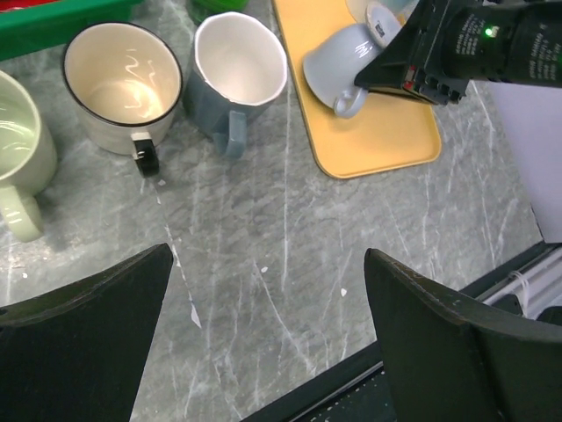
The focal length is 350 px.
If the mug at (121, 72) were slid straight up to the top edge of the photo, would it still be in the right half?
no
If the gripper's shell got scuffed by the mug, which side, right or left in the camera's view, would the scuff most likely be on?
left
